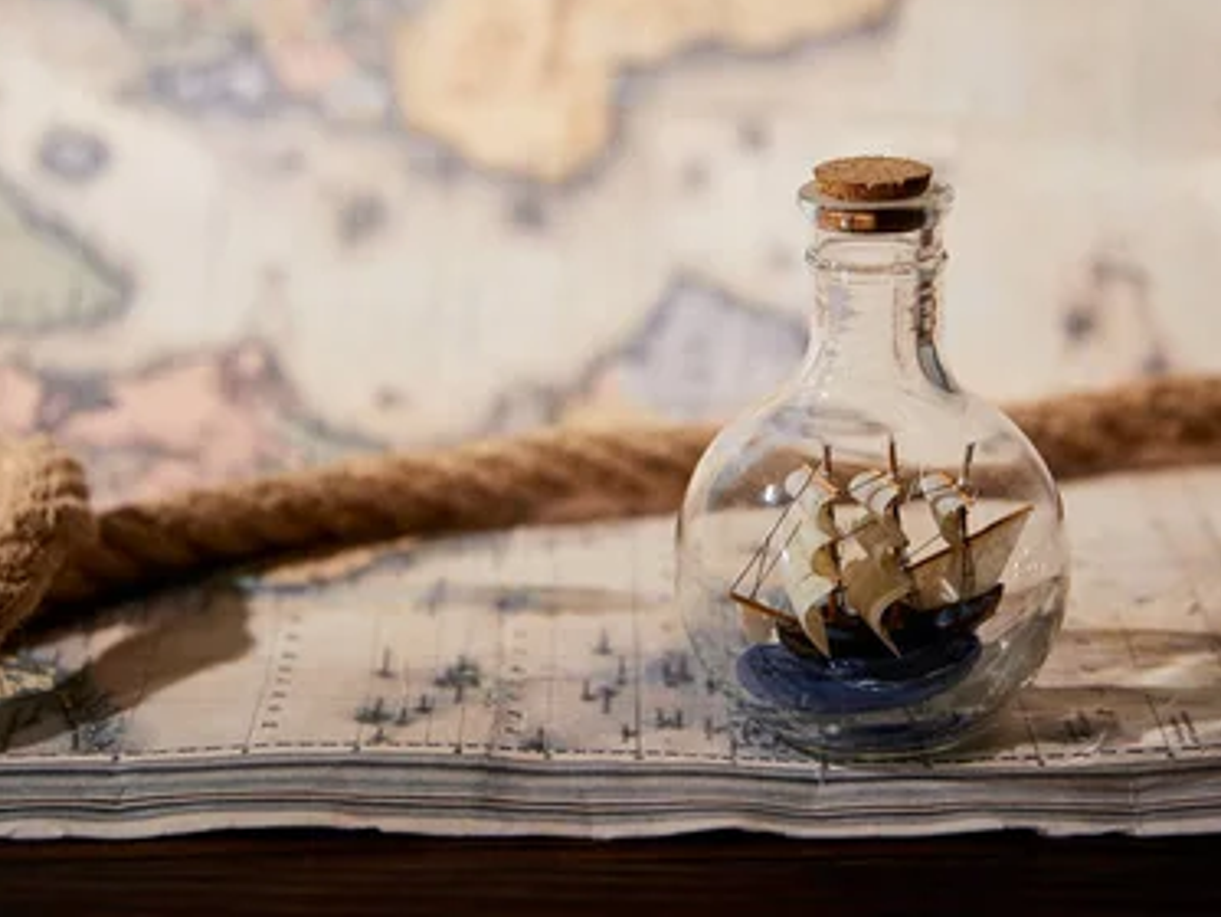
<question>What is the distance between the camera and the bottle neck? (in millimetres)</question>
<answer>632 millimetres</answer>
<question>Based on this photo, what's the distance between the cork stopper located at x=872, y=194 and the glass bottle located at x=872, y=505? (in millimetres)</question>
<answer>52 millimetres</answer>
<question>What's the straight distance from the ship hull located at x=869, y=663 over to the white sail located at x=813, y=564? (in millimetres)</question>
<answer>20 millimetres</answer>
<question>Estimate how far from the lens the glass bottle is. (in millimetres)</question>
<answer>614 millimetres</answer>
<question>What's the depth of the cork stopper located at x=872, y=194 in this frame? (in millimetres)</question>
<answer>604 millimetres</answer>
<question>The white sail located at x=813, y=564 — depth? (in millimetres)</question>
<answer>614 millimetres</answer>
